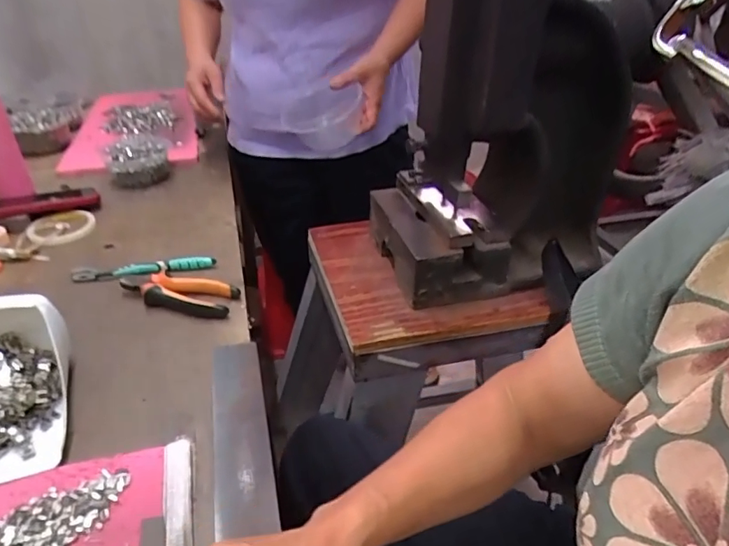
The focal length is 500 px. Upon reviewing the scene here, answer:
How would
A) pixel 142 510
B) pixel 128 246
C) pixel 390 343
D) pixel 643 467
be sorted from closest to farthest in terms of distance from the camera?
1. pixel 643 467
2. pixel 142 510
3. pixel 390 343
4. pixel 128 246

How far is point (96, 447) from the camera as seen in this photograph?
440 millimetres

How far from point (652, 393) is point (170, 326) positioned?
1.551ft

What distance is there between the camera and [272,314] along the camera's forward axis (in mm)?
1521

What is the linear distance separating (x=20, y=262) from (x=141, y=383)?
333mm

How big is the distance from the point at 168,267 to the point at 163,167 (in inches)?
12.70

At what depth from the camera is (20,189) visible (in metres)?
0.863

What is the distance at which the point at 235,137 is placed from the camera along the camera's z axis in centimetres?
99.1

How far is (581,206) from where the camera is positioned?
2.236 feet

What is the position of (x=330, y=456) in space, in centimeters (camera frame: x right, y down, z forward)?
(-4.0, 20.7, 55.9)

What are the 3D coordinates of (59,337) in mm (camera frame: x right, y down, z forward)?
(-297, 63, 460)

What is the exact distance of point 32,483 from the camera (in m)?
0.384

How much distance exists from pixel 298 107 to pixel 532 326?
21.19 inches

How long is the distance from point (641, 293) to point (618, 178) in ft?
1.480

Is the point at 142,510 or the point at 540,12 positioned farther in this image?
the point at 540,12

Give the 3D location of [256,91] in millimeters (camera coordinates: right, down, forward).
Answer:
(-200, -333, 896)

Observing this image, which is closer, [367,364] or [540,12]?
[540,12]

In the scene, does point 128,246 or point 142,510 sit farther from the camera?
point 128,246

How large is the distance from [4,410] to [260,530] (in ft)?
0.836

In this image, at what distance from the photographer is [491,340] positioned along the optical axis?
0.654m

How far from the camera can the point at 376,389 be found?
0.649 meters

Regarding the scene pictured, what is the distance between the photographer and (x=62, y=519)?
35.5 cm

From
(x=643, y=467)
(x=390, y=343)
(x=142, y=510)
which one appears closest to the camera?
(x=643, y=467)
